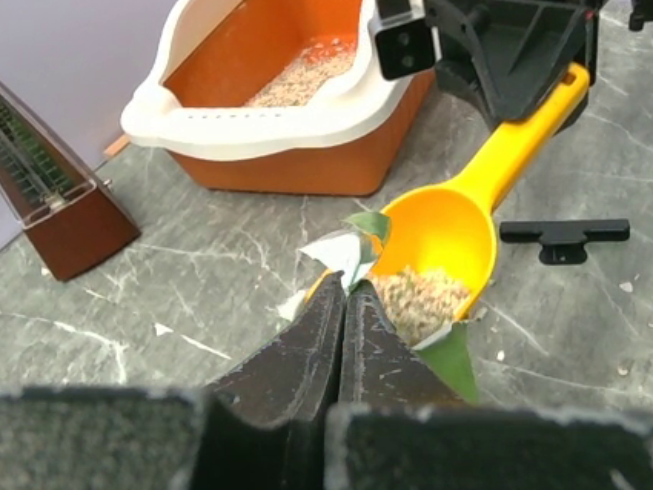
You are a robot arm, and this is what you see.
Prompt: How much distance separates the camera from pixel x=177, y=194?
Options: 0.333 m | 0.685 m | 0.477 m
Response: 0.685 m

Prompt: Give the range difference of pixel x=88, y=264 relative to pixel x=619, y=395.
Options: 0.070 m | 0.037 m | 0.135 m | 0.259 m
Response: 0.259 m

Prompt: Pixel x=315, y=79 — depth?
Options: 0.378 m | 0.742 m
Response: 0.742 m

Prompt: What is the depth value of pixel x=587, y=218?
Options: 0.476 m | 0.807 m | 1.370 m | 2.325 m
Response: 0.476 m

